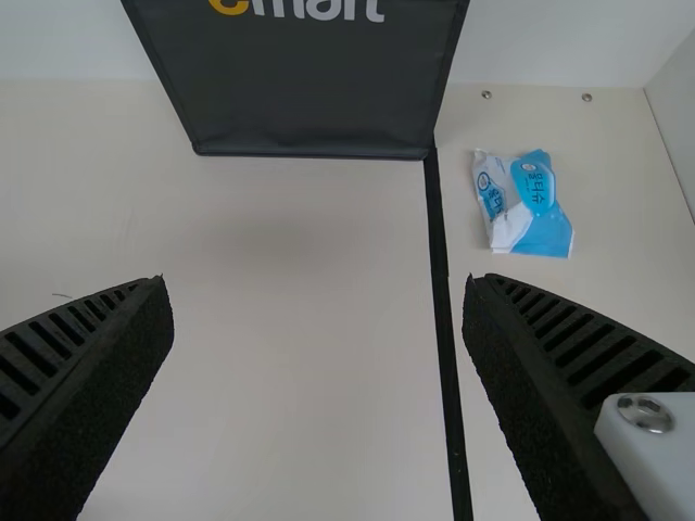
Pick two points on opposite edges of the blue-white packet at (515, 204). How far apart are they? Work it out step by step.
Actual size ~ 7.9 cm
Edge pixels: (483, 213), (555, 195)
Size in pixels = sqrt((555 - 483)**2 + (213 - 195)**2) = 74 px
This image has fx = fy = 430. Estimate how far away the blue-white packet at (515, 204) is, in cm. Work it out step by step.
Depth = focal length * actual size / size in pixels = 430 * 7.9 / 74 = 45.9 cm
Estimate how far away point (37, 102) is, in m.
0.575
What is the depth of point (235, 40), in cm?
39.6
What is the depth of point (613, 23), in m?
0.519
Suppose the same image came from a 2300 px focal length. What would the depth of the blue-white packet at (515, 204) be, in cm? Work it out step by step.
Depth = focal length * actual size / size in pixels = 2300 * 7.9 / 74 = 245.5 cm
